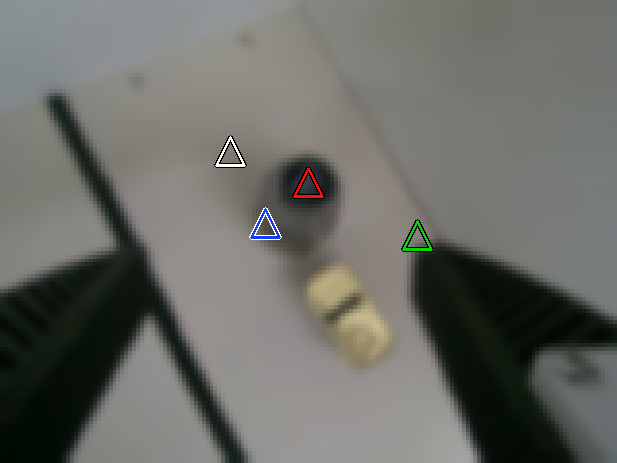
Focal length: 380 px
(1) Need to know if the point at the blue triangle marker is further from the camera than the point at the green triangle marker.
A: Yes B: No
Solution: B: No
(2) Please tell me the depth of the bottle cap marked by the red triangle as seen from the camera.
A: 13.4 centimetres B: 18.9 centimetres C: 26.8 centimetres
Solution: C: 26.8 centimetres
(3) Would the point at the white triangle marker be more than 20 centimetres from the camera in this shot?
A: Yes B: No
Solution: A: Yes
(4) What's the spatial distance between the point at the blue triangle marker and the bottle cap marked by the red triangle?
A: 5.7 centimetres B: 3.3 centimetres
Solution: A: 5.7 centimetres
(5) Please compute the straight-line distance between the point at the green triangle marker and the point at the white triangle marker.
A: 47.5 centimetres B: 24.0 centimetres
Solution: B: 24.0 centimetres
